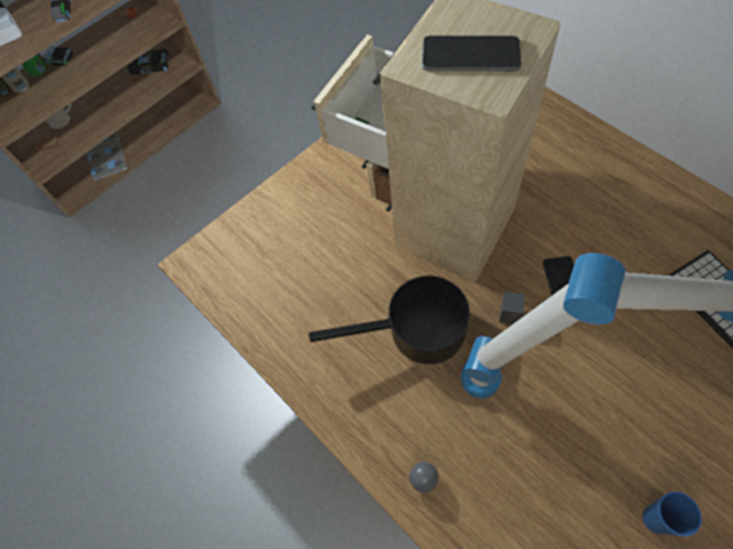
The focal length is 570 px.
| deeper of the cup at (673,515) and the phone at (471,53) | The cup |
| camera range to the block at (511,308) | 4 ft |
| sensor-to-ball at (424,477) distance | 4 ft |
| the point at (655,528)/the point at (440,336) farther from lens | The point at (440,336) |
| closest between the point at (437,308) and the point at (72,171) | The point at (437,308) |
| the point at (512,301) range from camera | 4 ft |
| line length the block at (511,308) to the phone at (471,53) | 2 ft |
